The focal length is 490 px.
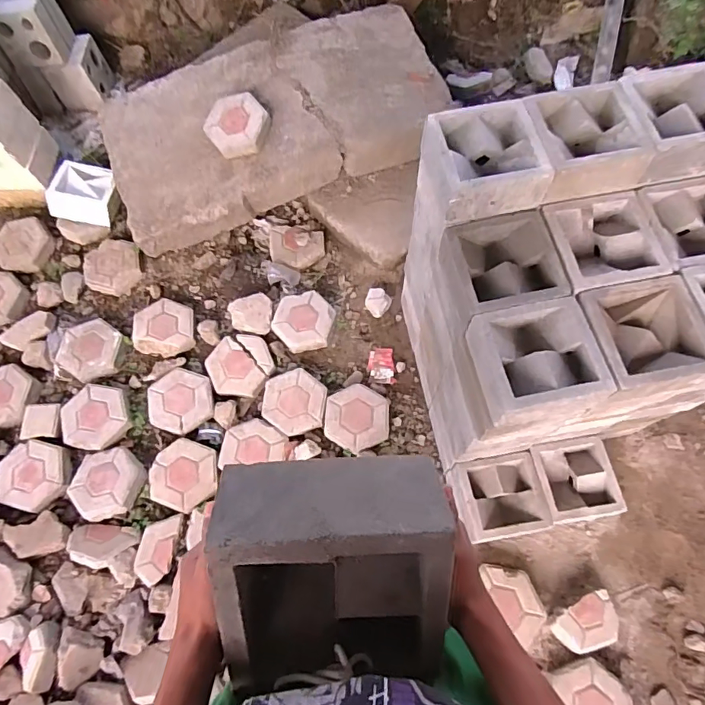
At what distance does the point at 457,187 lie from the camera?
909 millimetres

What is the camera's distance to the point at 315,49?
1.687m

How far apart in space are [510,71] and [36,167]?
1.826 meters

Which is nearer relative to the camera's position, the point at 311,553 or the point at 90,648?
the point at 311,553

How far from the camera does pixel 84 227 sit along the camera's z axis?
175.4 cm

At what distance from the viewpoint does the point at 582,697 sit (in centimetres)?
119.7

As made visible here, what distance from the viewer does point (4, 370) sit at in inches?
60.77

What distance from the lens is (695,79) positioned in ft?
3.160

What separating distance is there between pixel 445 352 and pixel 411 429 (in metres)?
0.424

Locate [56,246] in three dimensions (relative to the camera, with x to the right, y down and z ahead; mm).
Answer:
(-1071, -384, 1748)

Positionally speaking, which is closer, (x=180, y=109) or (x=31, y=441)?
(x=31, y=441)

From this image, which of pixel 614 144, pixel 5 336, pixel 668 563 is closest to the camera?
pixel 614 144

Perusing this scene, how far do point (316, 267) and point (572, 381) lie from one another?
42.56 inches

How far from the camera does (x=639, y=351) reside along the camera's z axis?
910 millimetres

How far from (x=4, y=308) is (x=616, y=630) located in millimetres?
2067

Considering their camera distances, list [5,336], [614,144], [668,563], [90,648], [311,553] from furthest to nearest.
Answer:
[5,336] → [668,563] → [90,648] → [614,144] → [311,553]

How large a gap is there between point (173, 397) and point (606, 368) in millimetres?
1205

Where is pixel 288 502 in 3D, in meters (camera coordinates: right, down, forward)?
(-0.056, 0.130, 0.417)

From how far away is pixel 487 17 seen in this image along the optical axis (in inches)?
77.13

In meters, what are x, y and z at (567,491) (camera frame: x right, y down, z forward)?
(0.576, 0.372, 1.305)

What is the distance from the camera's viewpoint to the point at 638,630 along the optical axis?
1310 mm

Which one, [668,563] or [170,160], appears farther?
[170,160]

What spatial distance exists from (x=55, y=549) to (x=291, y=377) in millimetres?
823
